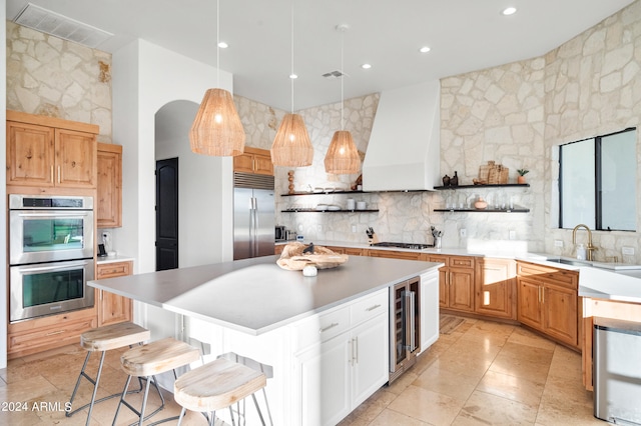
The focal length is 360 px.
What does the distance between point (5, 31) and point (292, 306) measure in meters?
3.99

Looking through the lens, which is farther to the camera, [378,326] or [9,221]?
[9,221]

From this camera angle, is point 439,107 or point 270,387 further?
point 439,107

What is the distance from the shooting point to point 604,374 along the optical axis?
94.7 inches

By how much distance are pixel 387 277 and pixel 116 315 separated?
10.6ft

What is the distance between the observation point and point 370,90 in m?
6.07

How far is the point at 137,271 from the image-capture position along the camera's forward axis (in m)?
4.27

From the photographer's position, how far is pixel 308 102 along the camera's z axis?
682 cm

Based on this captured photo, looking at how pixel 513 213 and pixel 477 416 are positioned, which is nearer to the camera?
pixel 477 416

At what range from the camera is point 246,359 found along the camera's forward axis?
215 centimetres

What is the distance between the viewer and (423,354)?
3600mm

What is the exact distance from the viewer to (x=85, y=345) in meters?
2.26

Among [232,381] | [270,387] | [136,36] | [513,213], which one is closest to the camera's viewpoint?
[232,381]

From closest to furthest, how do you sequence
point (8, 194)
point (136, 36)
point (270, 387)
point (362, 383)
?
1. point (270, 387)
2. point (362, 383)
3. point (8, 194)
4. point (136, 36)

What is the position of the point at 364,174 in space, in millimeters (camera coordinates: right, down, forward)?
(700, -619, 5754)

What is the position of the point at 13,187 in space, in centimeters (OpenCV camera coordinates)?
(-290, -24, 339)

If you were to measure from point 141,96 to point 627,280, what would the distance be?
5211 millimetres

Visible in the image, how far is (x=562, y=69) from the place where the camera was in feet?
14.7

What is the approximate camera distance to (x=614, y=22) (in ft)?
12.3

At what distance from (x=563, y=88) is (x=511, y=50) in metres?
0.80

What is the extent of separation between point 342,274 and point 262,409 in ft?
3.98

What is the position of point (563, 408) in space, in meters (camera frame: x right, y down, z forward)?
(1.80, 1.45, 2.65)

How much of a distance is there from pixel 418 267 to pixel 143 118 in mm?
3595
